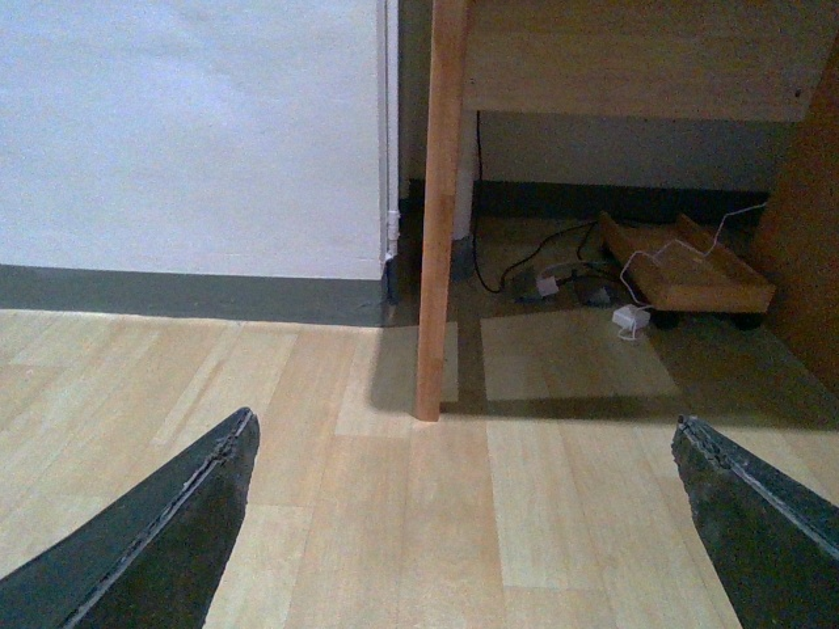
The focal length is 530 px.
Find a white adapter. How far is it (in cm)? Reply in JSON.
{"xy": [631, 317], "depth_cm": 111.6}
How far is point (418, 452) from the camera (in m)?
0.81
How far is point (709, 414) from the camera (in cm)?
90.9
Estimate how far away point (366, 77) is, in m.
0.86
